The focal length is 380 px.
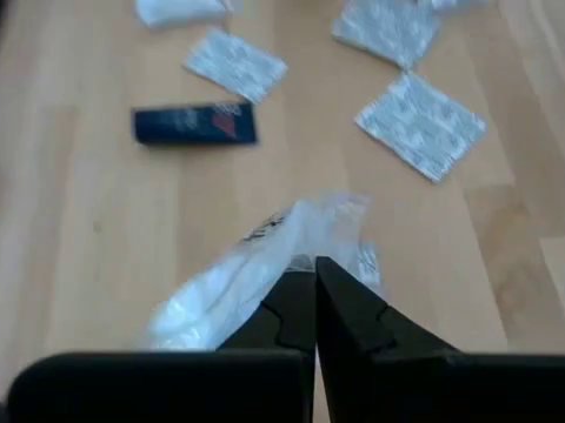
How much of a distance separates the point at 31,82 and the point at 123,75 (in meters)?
0.088

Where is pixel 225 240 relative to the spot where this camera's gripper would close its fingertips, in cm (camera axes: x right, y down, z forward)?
(-5.4, 0.4, 19.0)

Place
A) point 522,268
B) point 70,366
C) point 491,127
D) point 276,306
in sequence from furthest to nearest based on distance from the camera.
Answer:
point 491,127 → point 522,268 → point 276,306 → point 70,366

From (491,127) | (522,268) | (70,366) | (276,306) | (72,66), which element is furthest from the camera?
(72,66)

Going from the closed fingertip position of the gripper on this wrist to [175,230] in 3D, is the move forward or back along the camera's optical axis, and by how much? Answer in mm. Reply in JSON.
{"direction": "forward", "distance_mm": 193}

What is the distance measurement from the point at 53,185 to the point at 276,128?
195 millimetres

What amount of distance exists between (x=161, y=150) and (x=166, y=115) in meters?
0.032

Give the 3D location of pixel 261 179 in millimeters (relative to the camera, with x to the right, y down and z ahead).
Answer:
(-17, -27, 321)

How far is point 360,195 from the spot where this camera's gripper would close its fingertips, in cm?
21.5

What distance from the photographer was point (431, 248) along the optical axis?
0.297 meters

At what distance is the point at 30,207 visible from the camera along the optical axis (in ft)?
1.016

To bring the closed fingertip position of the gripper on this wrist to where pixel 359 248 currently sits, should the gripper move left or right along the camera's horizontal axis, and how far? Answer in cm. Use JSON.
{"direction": "right", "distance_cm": 5.0}

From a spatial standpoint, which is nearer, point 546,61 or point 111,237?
point 111,237

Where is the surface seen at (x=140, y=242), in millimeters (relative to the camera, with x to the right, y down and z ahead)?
(-111, 24, 298)

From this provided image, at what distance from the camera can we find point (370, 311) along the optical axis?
7.2 cm

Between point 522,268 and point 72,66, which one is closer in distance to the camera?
point 522,268

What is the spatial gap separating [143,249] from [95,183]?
0.075 meters

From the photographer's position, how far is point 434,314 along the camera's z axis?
0.277 metres

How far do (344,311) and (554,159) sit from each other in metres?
0.345

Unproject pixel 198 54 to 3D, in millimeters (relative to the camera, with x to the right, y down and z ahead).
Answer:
(-83, -154, 373)

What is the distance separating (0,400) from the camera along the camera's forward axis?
254mm

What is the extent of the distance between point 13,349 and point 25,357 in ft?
0.037

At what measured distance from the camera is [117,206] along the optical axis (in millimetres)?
310

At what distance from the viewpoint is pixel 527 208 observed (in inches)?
12.23

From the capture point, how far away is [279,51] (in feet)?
1.236

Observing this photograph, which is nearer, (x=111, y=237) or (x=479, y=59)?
(x=111, y=237)

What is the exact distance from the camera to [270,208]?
1.017 feet
